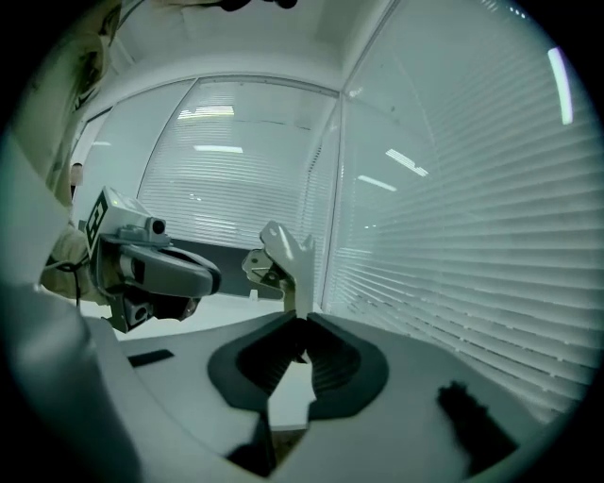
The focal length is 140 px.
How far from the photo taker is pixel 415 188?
29.0cm

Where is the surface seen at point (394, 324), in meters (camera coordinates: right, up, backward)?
(0.233, -0.217, -0.294)

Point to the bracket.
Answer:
[281, 258]

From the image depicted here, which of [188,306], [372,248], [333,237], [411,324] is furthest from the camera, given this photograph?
[333,237]

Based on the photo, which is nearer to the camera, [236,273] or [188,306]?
[188,306]

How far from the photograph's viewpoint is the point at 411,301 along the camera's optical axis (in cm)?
26.5

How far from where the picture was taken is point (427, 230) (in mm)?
255

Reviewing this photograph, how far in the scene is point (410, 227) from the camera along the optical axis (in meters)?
0.305

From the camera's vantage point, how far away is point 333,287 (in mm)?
696

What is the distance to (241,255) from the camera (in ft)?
2.113

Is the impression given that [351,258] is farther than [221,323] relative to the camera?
Yes

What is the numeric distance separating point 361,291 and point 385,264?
0.489 ft

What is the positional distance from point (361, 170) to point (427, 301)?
54.8cm

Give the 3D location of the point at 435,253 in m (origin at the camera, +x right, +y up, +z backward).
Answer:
(0.270, -0.028, -0.228)

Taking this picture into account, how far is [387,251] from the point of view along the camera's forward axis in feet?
1.239

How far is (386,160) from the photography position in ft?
1.315

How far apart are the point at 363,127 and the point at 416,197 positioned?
19.74 inches

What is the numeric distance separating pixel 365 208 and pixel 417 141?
0.956ft
